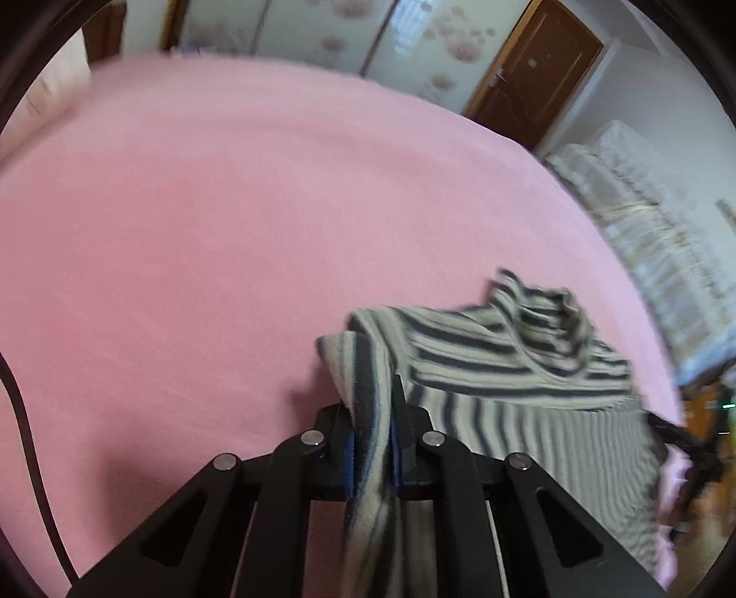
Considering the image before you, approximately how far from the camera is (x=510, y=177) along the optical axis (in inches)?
18.70

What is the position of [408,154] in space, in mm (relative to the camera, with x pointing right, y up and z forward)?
(50, 196, 310)

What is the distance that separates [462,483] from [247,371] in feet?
0.327

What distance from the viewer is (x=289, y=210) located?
0.180 m

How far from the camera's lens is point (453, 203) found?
26.4 cm

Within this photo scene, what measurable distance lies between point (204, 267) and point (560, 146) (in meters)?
2.932

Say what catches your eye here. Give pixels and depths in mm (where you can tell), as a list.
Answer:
- striped turtleneck sweater (515,350)
- pink bedspread (207,239): 147 mm

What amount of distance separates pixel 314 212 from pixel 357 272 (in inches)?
2.26

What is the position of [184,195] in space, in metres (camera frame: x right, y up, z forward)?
(-0.129, 0.083, 0.157)

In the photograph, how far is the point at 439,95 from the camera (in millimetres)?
1320

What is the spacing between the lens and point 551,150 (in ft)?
6.260

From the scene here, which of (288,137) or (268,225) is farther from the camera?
(288,137)

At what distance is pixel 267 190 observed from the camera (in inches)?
7.25

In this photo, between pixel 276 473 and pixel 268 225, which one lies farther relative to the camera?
pixel 268 225

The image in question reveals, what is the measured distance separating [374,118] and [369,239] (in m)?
0.333

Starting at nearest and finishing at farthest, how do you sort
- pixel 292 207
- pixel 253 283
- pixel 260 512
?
pixel 260 512 → pixel 253 283 → pixel 292 207

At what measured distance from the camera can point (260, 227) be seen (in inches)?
6.51

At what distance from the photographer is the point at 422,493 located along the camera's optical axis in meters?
0.061
